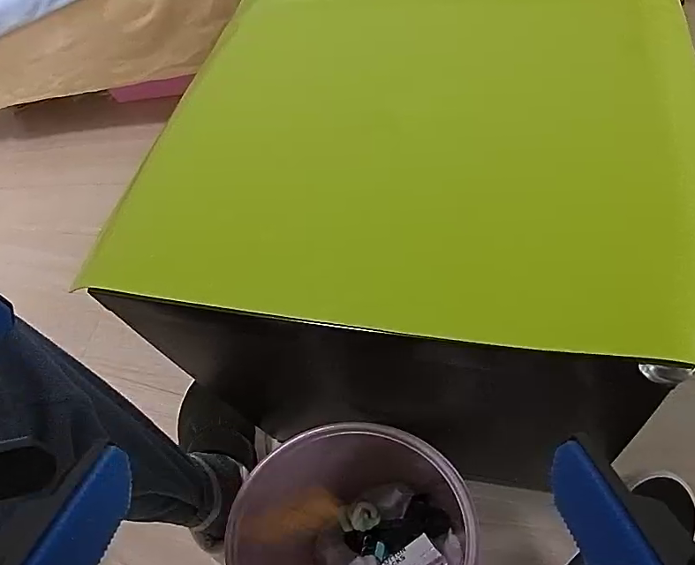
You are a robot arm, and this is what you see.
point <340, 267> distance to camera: 12.5 inches
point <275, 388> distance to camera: 18.2 inches
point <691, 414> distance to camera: 21.6 inches
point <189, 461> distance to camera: 19.3 inches
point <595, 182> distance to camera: 12.0 inches
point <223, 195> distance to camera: 14.9 inches
